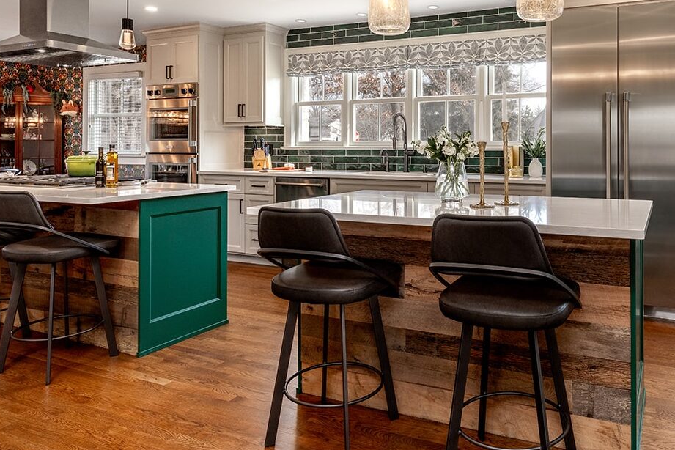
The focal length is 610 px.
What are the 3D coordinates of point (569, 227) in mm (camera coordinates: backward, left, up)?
(-1916, -739, -8)

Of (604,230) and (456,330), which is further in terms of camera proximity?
(456,330)

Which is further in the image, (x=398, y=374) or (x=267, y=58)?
(x=267, y=58)

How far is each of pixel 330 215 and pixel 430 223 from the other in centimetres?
35

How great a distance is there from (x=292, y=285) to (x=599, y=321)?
1.11 meters

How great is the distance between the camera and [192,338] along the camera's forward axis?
12.0 feet

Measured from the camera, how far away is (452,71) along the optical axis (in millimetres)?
5806

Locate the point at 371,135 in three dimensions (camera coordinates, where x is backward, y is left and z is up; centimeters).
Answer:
(-627, -35, 93)

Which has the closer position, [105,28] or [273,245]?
[273,245]

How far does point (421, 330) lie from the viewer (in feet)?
8.19

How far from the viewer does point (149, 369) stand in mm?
3139

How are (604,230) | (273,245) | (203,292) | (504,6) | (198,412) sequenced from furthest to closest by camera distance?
1. (504,6)
2. (203,292)
3. (198,412)
4. (273,245)
5. (604,230)

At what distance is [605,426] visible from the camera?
7.15 ft

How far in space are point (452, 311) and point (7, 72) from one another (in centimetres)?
828

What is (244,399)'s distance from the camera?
8.99ft

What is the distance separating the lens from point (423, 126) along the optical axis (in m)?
5.99

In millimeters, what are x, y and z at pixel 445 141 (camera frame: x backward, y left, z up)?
(-2679, -482, 373)

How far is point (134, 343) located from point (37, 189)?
1.08 metres

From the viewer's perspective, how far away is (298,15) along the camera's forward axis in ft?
19.2

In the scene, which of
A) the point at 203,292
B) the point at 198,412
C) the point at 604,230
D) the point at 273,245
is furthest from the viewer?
the point at 203,292

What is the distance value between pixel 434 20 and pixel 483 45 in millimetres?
623

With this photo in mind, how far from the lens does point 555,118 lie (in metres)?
4.32

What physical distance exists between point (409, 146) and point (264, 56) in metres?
1.79
